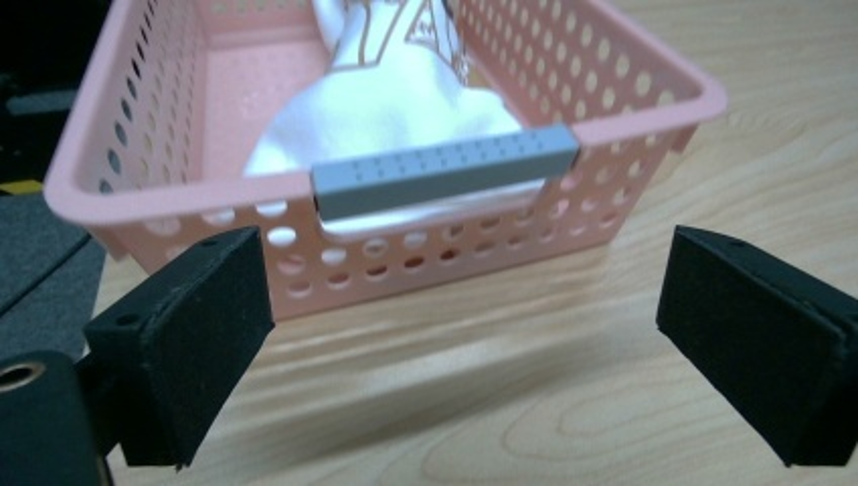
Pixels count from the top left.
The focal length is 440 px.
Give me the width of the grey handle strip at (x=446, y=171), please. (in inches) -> 0.6 in
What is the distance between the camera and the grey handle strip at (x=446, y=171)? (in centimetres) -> 12.2 cm
